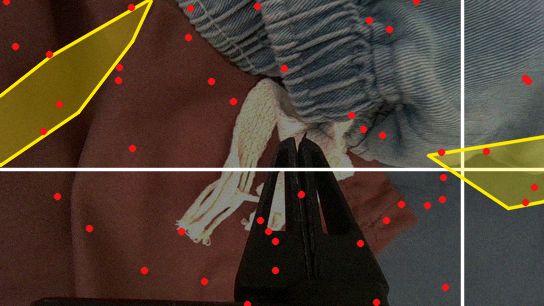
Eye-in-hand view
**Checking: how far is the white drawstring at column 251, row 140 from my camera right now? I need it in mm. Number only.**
171

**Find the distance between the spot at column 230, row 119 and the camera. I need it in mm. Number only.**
161

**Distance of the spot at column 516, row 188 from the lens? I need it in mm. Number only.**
266

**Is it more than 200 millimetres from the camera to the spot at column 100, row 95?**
no

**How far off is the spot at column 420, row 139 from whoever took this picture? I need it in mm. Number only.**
143

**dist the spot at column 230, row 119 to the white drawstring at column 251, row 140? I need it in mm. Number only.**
19

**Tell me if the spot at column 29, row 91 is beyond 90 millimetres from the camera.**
yes

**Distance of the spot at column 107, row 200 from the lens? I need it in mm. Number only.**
147

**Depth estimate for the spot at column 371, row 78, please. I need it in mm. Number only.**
130

